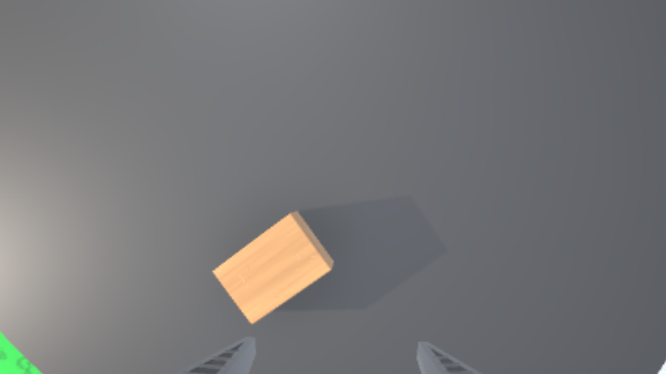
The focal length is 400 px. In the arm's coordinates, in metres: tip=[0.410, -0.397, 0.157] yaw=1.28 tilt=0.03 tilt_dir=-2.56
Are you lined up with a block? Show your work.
Block: pixel (274, 267)
Spot straight below the gripper: (343, 281)
Error right in the picture ~ -0.042 m
Error up in the picture ~ 0.014 m
Picture right, in the arm's axes = (cos(yaw), sin(yaw)) = (cos(1.28), sin(1.28)) = (0.287, 0.958)
Picture up, in the arm's axes = (-sin(yaw), cos(yaw)) = (-0.958, 0.287)
Move = error right * picture right + error up * picture up = -0.042 * (0.287, 0.958) + 0.014 * (-0.958, 0.287) = (-0.025, -0.036) m
Target = tip + move = (0.410, -0.397) + (-0.025, -0.036) = (0.385, -0.433) m
Length of the move = sqrt((-0.025)**2 + (-0.036)**2) = 0.044 m
Lined up (within 0.02 m)? 0.044 >= 0.02, so no
